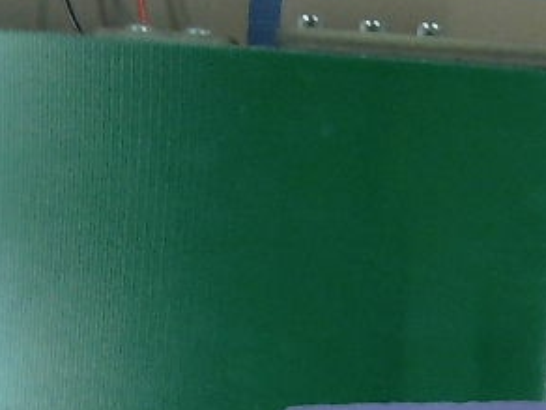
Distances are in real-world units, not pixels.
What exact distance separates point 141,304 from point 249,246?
30 mm

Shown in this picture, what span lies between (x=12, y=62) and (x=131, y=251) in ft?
0.17

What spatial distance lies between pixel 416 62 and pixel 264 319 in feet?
0.23

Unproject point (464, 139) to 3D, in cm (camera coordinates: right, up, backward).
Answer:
(4.4, 1.5, -19.8)

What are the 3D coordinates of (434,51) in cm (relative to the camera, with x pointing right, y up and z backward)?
(4.9, 4.6, -26.3)

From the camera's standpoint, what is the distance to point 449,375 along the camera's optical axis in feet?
0.65

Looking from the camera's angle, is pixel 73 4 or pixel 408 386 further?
pixel 73 4

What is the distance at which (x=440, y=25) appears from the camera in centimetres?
26.8

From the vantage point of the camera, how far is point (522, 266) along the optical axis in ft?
0.64

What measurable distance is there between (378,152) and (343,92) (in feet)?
0.05

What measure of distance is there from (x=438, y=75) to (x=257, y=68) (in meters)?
0.04

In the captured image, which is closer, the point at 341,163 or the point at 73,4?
the point at 341,163

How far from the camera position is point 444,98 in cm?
19.9

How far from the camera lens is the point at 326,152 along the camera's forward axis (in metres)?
0.20

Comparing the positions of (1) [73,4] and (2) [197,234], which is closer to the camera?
(2) [197,234]

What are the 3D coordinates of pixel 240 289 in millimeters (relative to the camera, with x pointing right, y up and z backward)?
(-8, -20, -209)

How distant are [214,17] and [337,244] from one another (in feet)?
0.35

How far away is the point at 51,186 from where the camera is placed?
0.22m

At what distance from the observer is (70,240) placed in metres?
0.22

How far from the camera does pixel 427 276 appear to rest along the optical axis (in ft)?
0.66

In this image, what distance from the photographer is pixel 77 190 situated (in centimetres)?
21.6
